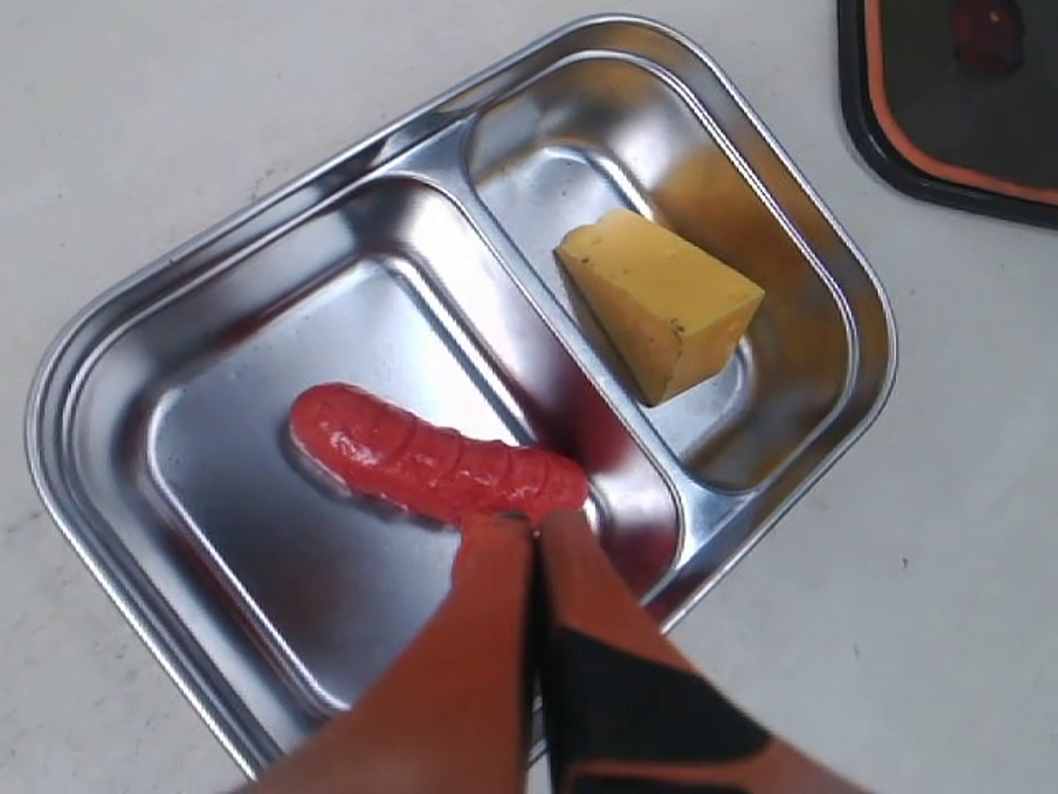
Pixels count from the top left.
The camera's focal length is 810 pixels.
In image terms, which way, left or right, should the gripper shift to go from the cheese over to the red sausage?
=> left
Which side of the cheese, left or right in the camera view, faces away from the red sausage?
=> right
